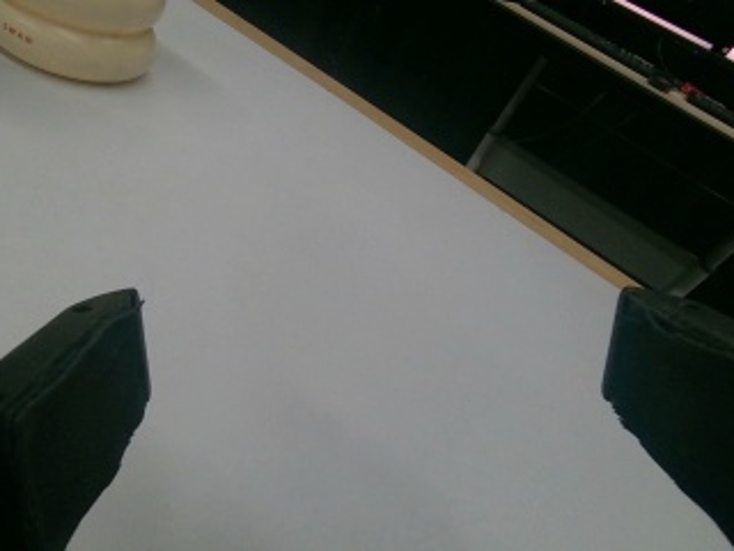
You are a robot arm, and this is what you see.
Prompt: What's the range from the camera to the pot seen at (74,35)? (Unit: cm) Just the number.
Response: 27.6

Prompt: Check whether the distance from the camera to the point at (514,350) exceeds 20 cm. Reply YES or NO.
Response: YES

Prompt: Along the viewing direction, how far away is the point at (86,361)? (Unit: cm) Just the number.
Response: 6.7

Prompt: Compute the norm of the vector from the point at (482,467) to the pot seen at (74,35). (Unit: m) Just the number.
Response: 0.318

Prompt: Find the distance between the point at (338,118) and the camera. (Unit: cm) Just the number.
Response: 43.6

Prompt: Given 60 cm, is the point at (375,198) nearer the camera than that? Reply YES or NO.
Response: YES

